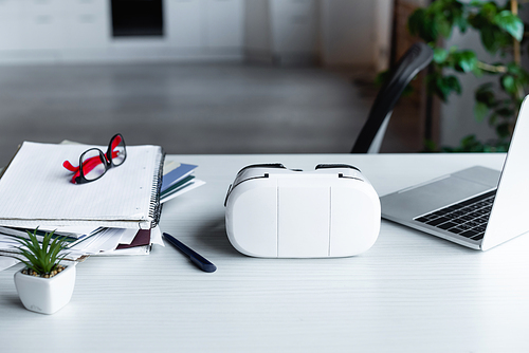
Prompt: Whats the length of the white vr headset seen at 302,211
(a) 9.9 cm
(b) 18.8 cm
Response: (b) 18.8 cm

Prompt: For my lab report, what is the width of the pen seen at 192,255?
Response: 0.9 cm

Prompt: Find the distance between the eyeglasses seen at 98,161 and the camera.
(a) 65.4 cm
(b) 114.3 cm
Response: (b) 114.3 cm

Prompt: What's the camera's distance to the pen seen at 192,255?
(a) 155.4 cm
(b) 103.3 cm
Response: (b) 103.3 cm

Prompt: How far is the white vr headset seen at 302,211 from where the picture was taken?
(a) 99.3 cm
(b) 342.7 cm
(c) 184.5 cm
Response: (a) 99.3 cm

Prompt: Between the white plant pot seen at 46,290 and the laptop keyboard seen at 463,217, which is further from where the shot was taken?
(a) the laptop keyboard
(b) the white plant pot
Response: (a) the laptop keyboard

